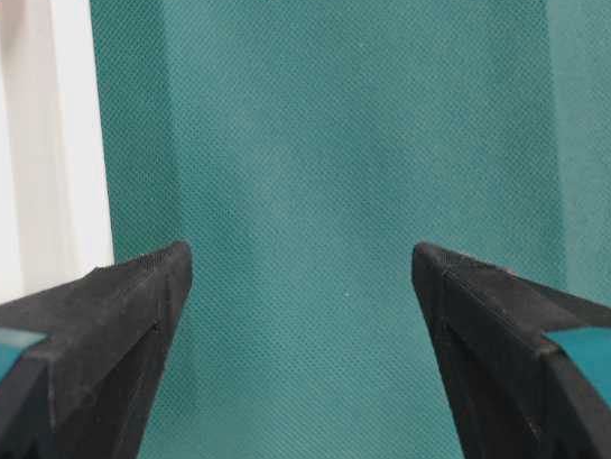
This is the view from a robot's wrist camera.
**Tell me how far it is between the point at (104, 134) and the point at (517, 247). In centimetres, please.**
13.6 centimetres.

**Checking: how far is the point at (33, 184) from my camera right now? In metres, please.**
0.223 metres.

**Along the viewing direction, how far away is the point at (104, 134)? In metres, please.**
0.226 metres.

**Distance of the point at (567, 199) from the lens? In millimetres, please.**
227 millimetres.

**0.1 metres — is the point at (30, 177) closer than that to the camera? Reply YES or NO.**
NO.

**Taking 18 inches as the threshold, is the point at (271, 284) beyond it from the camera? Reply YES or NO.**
NO.

